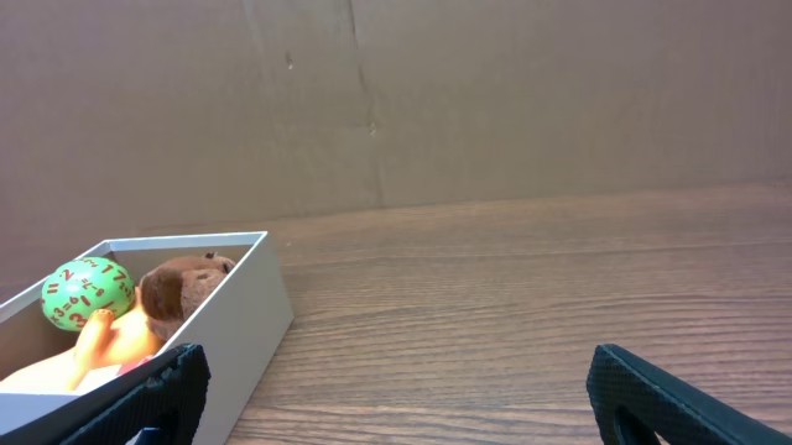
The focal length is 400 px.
Query: Which way, and how far, should the hand shift sideways to be centered on the green numbered ball?
Result: Left: 25.9 centimeters.
Query: Right or left: which way to slide the gripper toward the brown plush toy at (180,283)?
Result: Left.
Query: What's the along-axis gap between the gripper tips and the brown plush toy at (180,283)?
Result: 18.7 centimeters.
Query: Along the gripper's pointing direction, how far is the fingertip plane from the green numbered ball?
Result: 21.1 centimeters.
